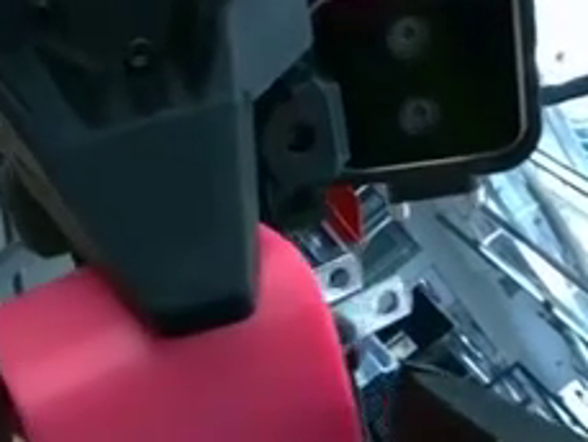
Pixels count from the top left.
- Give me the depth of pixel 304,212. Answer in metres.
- 0.194 metres
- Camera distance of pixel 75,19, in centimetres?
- 13.2 centimetres
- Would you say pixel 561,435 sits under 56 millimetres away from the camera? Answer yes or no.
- no
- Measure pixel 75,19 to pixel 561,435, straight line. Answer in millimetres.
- 93 millimetres
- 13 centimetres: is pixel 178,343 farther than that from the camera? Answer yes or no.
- no
